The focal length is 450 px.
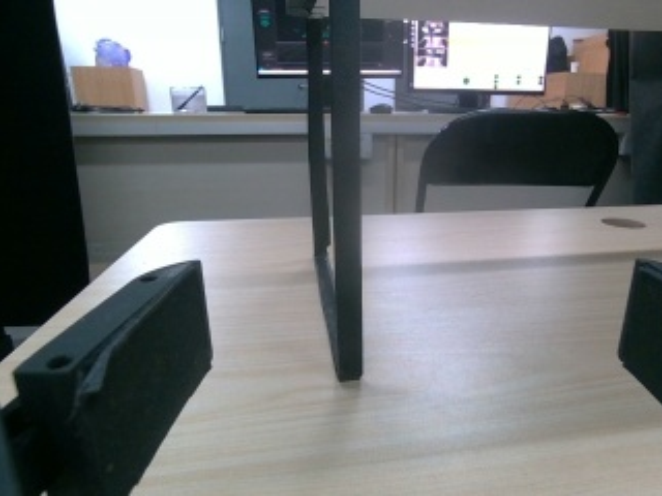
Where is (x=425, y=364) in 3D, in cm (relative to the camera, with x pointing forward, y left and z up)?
(24.3, -5.2, -6.4)

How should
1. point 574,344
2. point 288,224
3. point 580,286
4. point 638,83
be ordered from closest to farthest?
1. point 574,344
2. point 580,286
3. point 288,224
4. point 638,83

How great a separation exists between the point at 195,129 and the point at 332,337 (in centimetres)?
135.3

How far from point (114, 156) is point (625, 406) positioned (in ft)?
5.197

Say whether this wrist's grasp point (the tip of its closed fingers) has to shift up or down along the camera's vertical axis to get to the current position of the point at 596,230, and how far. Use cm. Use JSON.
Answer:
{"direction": "up", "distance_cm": 2.8}

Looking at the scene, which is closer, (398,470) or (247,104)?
(398,470)

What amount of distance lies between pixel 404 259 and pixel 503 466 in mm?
247

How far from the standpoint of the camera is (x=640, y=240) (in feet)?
1.449

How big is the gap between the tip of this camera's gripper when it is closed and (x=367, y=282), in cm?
24.8

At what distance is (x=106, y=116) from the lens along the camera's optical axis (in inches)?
57.18

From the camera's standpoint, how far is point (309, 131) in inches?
15.13

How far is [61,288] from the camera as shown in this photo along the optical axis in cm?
127.4

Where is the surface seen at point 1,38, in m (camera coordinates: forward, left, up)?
(1.118, 0.767, 0.492)

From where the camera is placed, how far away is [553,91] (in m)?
2.077

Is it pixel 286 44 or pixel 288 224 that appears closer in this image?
pixel 288 224

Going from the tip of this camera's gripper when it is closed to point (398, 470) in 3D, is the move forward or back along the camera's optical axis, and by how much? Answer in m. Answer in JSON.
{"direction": "forward", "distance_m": 0.062}

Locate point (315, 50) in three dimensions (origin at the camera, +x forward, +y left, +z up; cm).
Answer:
(36.3, 1.2, 15.9)

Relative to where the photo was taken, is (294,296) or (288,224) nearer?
(294,296)

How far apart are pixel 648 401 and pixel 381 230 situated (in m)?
0.332

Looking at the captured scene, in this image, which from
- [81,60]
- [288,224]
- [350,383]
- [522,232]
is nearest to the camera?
[350,383]

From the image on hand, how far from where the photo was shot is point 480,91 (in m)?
1.808

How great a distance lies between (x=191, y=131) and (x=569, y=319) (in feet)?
4.603

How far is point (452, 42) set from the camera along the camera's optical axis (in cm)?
174.5

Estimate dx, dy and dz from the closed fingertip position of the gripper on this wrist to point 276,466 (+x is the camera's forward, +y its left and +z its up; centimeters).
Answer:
(6.7, 4.1, -7.9)

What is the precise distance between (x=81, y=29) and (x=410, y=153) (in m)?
3.932

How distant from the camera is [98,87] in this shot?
406.4cm

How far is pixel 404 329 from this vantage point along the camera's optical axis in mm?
283
